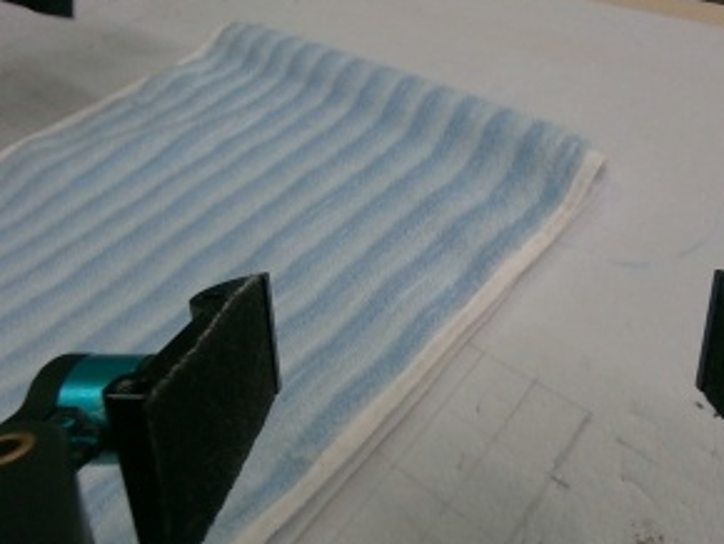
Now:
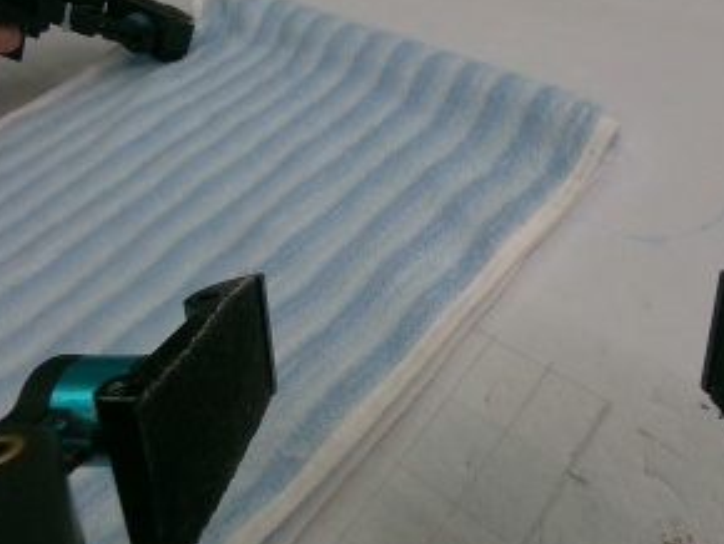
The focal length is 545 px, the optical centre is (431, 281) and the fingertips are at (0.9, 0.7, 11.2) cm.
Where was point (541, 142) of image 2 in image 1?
[534, 173]
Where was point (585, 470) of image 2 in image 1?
[567, 475]
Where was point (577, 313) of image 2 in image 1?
[564, 331]
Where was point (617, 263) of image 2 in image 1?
[602, 286]
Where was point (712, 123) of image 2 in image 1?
[692, 159]
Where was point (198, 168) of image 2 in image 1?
[211, 190]
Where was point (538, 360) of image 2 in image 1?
[525, 374]
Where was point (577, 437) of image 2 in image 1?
[561, 445]
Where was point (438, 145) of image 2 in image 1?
[438, 174]
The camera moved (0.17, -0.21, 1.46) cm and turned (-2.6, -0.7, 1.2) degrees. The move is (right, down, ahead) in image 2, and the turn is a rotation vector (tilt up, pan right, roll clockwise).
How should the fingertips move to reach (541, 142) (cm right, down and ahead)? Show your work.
Same point in image 1: (534, 173)
Lens distortion: small
With the camera's turn undone = (534, 173) rotated by (2.6, 0.7, -1.2) degrees = (539, 145)
Shift in y = 145 - 142 = 3 px, too small to triangulate
Depth ≈ 22.5 cm
Right of the camera = (x - centre x) · depth / focal length = (541 - 431) · 22.5 / 545 = 4.5 cm
Down from the camera = (y - centre y) · depth / focal length = (142 - 281) · 22.5 / 545 = -5.7 cm
Offset = (right, down, depth) - fingertips = (4.5, -5.7, 22.5) - (0.9, 0.7, 11.2) = (3.6, -6.4, 11.3) cm
Is that point where the fingertips would close? no
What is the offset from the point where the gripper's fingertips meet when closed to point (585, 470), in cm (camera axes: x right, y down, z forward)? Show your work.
Same point in image 1: (567, 475)
Lens distortion: small
With the camera's turn undone = (567, 475) rotated by (2.6, 0.7, -1.2) degrees = (576, 445)
Shift in y = 445 - 470 = -25 px
Pixels from centre = 445 - 281 = 164 px
Depth = (focal length · move down - pixels from centre · move ahead) / shift = (545 · (-0.21) - 164 · 1.46) / (-25) = (-114.45 - 239.44) / (-25) = -353.89 / (-25) = 14.2 cm
Right of the camera = (x - centre x) · depth / focal length = (585 - 431) · 14.2 / 545 = 4.0 cm
Down from the camera = (y - centre y) · depth / focal length = (470 - 281) · 14.2 / 545 = 4.9 cm
Offset = (right, down, depth) - fingertips = (4.0, 4.9, 14.2) - (0.9, 0.7, 11.2) = (3.1, 4.2, 3.0) cm
Is that point where the fingertips would close? no
